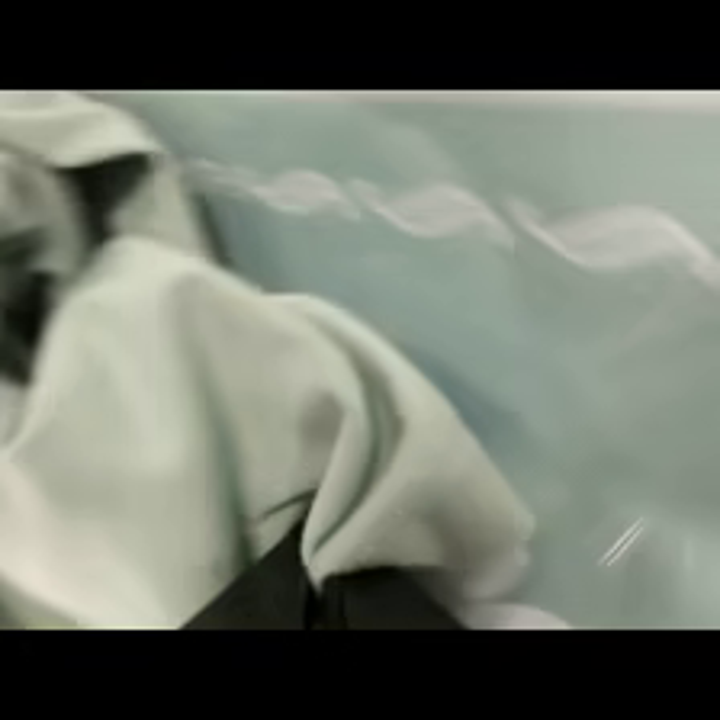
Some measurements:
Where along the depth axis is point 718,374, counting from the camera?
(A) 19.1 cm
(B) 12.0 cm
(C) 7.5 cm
B
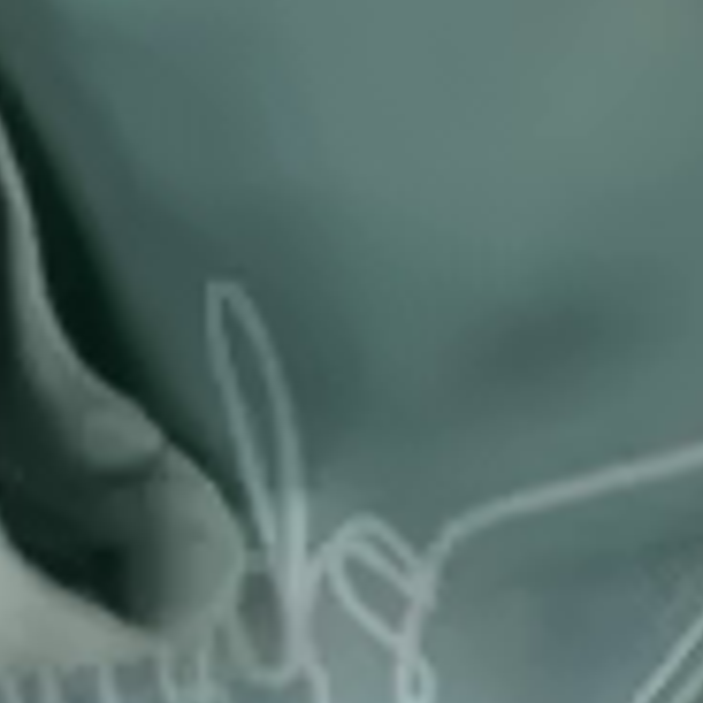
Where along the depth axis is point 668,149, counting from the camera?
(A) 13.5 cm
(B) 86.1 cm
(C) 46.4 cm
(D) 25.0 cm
A
